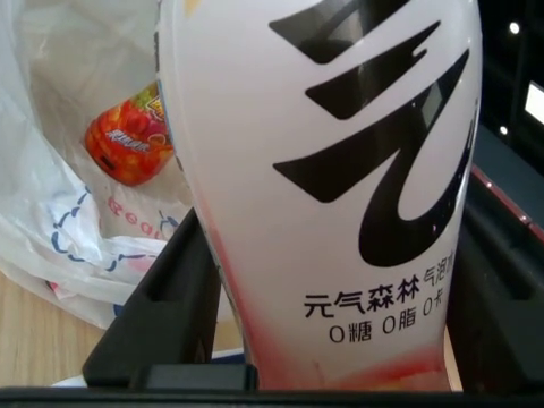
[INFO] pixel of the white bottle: (323, 194)
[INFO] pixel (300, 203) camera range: 6.4 cm
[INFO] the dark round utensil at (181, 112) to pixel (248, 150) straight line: Can't see any dark round utensil
